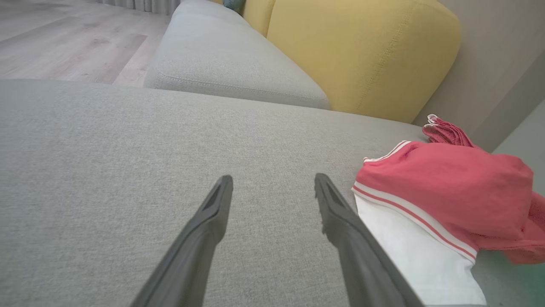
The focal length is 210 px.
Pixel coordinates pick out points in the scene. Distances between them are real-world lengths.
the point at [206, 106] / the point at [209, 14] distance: 1.356 m
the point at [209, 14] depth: 1.331 m
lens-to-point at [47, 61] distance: 1.078 m
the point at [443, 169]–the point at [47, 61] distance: 1.776 m
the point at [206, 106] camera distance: 0.342 m
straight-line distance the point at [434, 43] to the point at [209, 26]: 0.917 m
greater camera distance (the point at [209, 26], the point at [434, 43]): The point at [209, 26]
